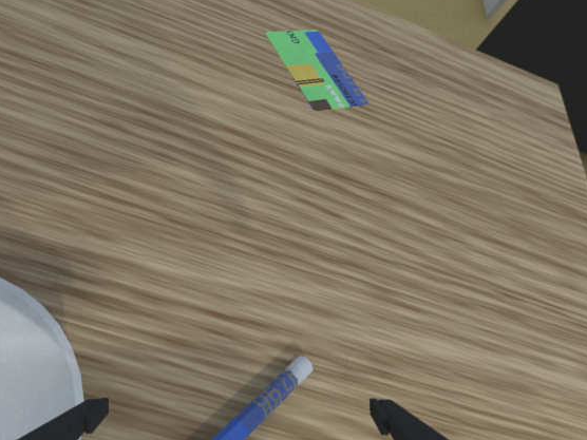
Q: Does the card at x=316, y=70 appear deeper in the image than the pencil at x=247, y=419?
A: Yes
Q: Quick one: depth of pixel x=156, y=326, in inches? Number only.
A: 9.1
Q: Pixel x=53, y=49 or pixel x=148, y=230: which one is farther away from the camera?
A: pixel x=53, y=49
Q: Distance from camera to pixel x=224, y=113: does it exceed 22 inches?
A: No
Q: Work out how far pixel x=188, y=242 is from the camera's viewpoint. Give it in inches. Number only.
A: 10.4
Q: What's the camera's distance to pixel x=219, y=187, in inches? Number only.
A: 11.5
Q: Pixel x=371, y=253 is how far from the camera, in inches? Number only.
A: 12.2
